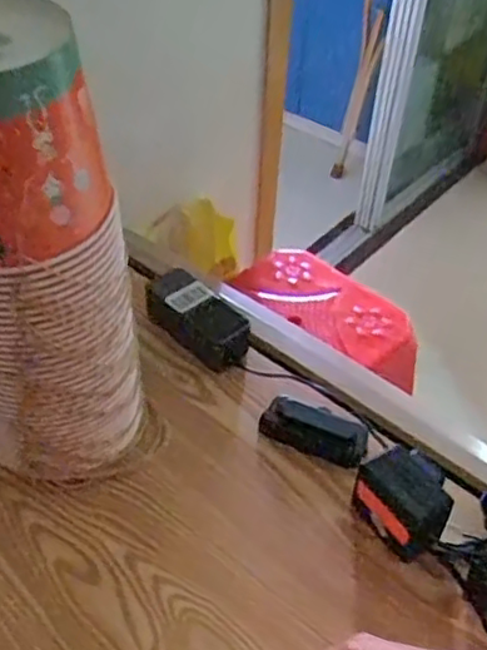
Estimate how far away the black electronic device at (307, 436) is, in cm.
74.5
